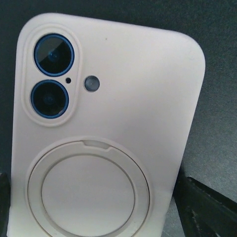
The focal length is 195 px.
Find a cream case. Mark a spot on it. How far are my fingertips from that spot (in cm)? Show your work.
Where the fingertips would meet: pixel (93, 187), depth ≈ 9.6 cm
Cream case: pixel (132, 99), depth ≈ 7.9 cm
Forward = object depth - fingertip depth = 7.9 - 9.6 = -1.7 cm
Right of the fingertips ≈ 1.5 cm
Down from the fingertips ≈ -4.2 cm
Total distance = sqrt(forward^2 + right^2 + down^2) = sqrt((-1.7)^2 + 1.5^2 + (-4.2)^2) = 4.8 cm
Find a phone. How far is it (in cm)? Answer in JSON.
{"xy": [53, 55], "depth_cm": 7.7}
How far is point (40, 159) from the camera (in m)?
0.086
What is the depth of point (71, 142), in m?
0.084
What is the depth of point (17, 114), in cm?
8.3
